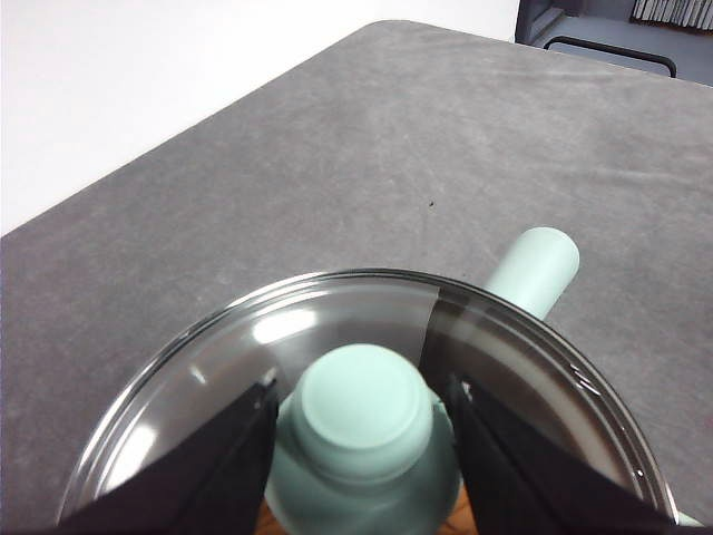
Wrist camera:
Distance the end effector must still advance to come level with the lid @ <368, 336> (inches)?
about 2.7 in
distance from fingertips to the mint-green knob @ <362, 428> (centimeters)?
about 2.0 cm
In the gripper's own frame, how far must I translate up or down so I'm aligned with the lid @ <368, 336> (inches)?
down: 0.8 in
